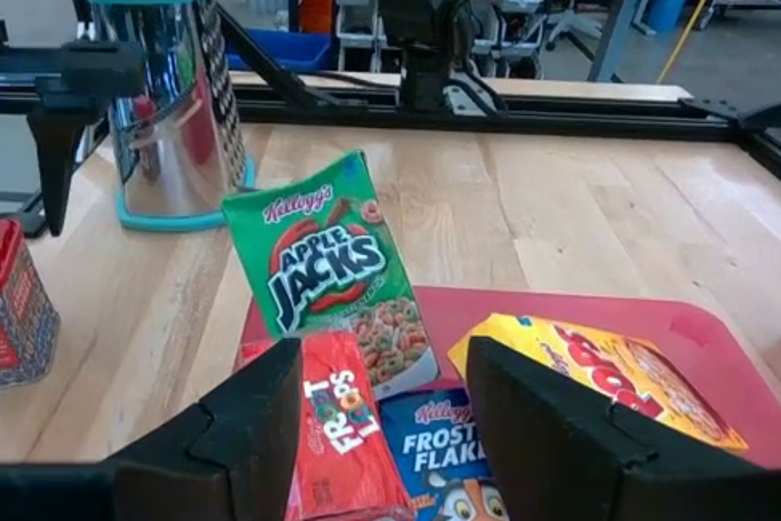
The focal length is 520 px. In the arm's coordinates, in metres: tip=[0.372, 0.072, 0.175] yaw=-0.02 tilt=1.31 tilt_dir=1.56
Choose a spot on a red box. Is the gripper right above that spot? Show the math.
Red box: at (350, 512)
Going straight down, the gripper lands at: (372, 503)
Offset right in the image ≈ -0.006 m
Offset up in the image ≈ -0.002 m
Image right, in the arm's axes = (cos(yaw), sin(yaw)) = (cos(-0.02), sin(-0.02)) = (1.000, -0.020)
Image up, in the arm's axes = (-sin(yaw), cos(yaw)) = (0.020, 1.000)
Move = offset right × image right + offset up × image up = -0.006 × (1.000, -0.020) + (-0.002) × (0.020, 1.000) = (-0.006, -0.002) m
Target = tip + move = (0.372, 0.072) + (-0.006, -0.002) = (0.366, 0.070) m
Distance to move = √((-0.006)² + (-0.002)²) = 0.006 m
Lined up (within 0.02 m)? 0.006 < 0.02, so yes
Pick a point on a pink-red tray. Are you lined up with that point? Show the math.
Pink-red tray: at (680, 327)
Going straight down, the gripper lands at: (372, 503)
Offset right in the image ≈ 0.181 m
Offset up in the image ≈ 0.137 m
Image right, in the arm's axes = (cos(yaw), sin(yaw)) = (cos(-0.02), sin(-0.02)) = (1.000, -0.020)
Image up, in the arm's axes = (-sin(yaw), cos(yaw)) = (0.020, 1.000)
Move = offset right × image right + offset up × image up = 0.181 × (1.000, -0.020) + 0.137 × (0.020, 1.000) = (0.184, 0.133) m
Target = tip + move = (0.372, 0.072) + (0.184, 0.133) = (0.556, 0.205) m
Distance to move = √(0.184² + 0.133²) = 0.227 m
Lined up (within 0.02 m)? 0.227 ≥ 0.02, so no
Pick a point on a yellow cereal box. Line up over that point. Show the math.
Yellow cereal box: at (610, 361)
Going straight down, the gripper lands at: (372, 503)
Offset right in the image ≈ 0.122 m
Offset up in the image ≈ 0.098 m
Image right, in the arm's axes = (cos(yaw), sin(yaw)) = (cos(-0.02), sin(-0.02)) = (1.000, -0.020)
Image up, in the arm's axes = (-sin(yaw), cos(yaw)) = (0.020, 1.000)
Move = offset right × image right + offset up × image up = 0.122 × (1.000, -0.020) + 0.098 × (0.020, 1.000) = (0.124, 0.096) m
Target = tip + move = (0.372, 0.072) + (0.124, 0.096) = (0.496, 0.168) m
Distance to move = √(0.124² + 0.096²) = 0.157 m
Lined up already (within 0.02 m)? 0.157 ≥ 0.02, so no
